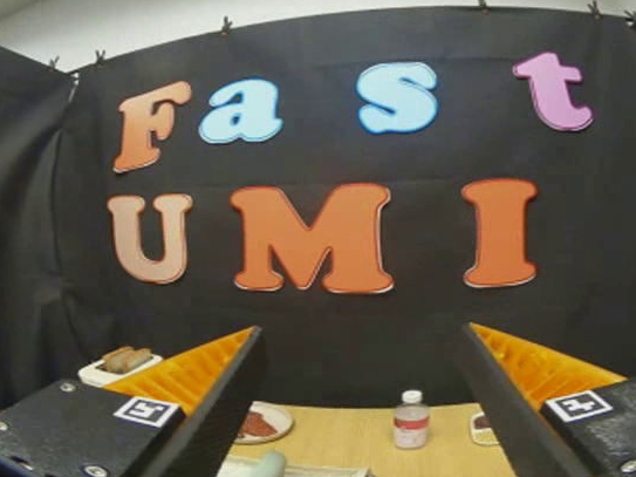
(1) i need the depth for pixel [319, 386]
Tell me briefly.
Solution: Pixel [319, 386] sits 76.1 cm from the camera.
(2) camera to pixel [580, 267] distance pls
Tell me briefly.
Solution: From the viewpoint of this photo, pixel [580, 267] is 62.9 cm away.
(3) Do you think pixel [120, 266] or pixel [396, 101] is closer to the camera? Tell me briefly.
Solution: Of pixel [120, 266] and pixel [396, 101], nearest the camera position is pixel [396, 101].
(4) how far apart pixel [273, 231] and pixel [580, 267]
Tell me briefly.
Solution: Pixel [273, 231] and pixel [580, 267] sit about 78.2 cm from each other.
(5) How far is pixel [319, 386] from pixel [171, 52]? Tell me briefly.
Solution: The straight-line distance between pixel [319, 386] and pixel [171, 52] is 106.3 cm.
(6) Work out how far pixel [238, 49] is from the camera's viewpoint. Tell me briefly.
Solution: From where the picture was taken, pixel [238, 49] is about 78.4 cm away.
